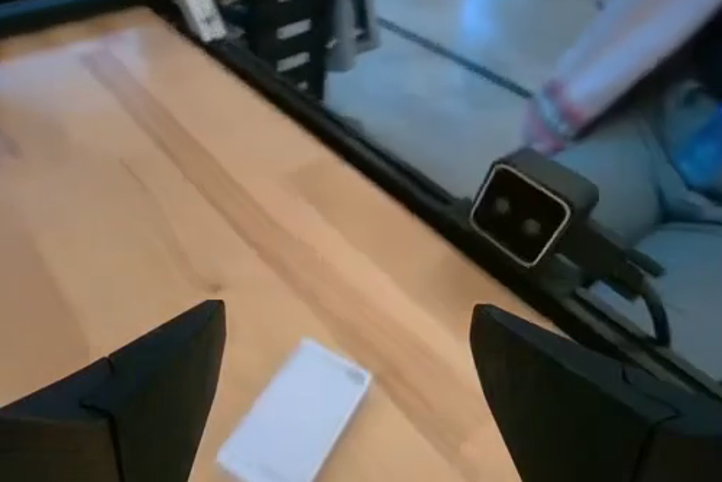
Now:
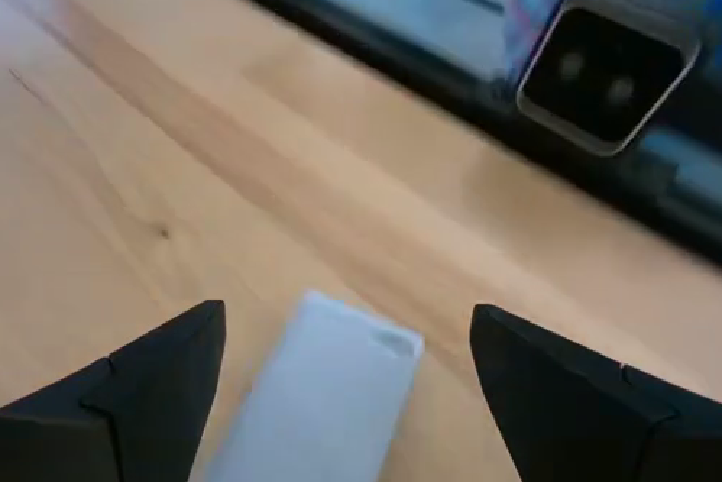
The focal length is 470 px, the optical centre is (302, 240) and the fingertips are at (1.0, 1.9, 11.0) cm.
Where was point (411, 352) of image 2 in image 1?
[363, 383]
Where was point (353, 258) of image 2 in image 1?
[339, 319]
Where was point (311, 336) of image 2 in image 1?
[301, 369]
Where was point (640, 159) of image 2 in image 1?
[553, 274]
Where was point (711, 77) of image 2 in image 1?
[590, 227]
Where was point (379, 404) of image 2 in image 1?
[336, 412]
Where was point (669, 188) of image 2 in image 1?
[571, 294]
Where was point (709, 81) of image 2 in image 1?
[590, 229]
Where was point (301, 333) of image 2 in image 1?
[295, 366]
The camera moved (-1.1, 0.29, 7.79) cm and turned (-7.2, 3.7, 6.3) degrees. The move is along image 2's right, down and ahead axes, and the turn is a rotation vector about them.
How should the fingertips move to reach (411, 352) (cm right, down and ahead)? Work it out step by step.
Same point in image 1: (363, 383)
Lens distortion: small
With the camera's turn undone = (363, 383) rotated by (7.2, -3.7, -6.3) degrees = (343, 314)
Shift in x = 343 − 411 = -68 px
Pixels from centre = 343 − 302 = 41 px
Depth = (focal length × move right − pixels from centre × move ahead) / shift = (470 × (-1.1) − 41 × 7.79) / (-68) = (-517 − 319.39) / (-68) = -836.39 / (-68) = 12.3 cm
Right of the camera = (x − centre x) × depth / focal length = (411 − 302) × 12.3 / 470 = 2.9 cm
Down from the camera = (y − centre y) × depth / focal length = (352 − 240) × 12.3 / 470 = 2.9 cm
Offset = (right, down, depth) − fingertips = (2.9, 2.9, 12.3) − (1.0, 1.9, 11.0) = (1.9, 1.0, 1.3) cm
Between the fingers? maybe
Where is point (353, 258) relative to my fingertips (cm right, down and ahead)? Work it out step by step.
Same point in image 1: (339, 319)
Lens distortion: small
With the camera's turn undone = (339, 319) rotated by (7.2, -3.7, -6.3) degrees = (313, 256)
Shift in x = 313 − 353 = -40 px
Pixels from centre = 313 − 302 = 11 px
Depth = (focal length × move right − pixels from centre × move ahead) / shift = (470 × (-1.1) − 11 × 7.79) / (-40) = (-517 − 85.69) / (-40) = -602.69 / (-40) = 15.1 cm
Right of the camera = (x − centre x) × depth / focal length = (353 − 302) × 15.1 / 470 = 1.6 cm
Down from the camera = (y − centre y) × depth / focal length = (258 − 240) × 15.1 / 470 = 0.6 cm
Offset = (right, down, depth) − fingertips = (1.6, 0.6, 15.1) − (1.0, 1.9, 11.0) = (0.6, -1.3, 4.1) cm
Between the fingers? no
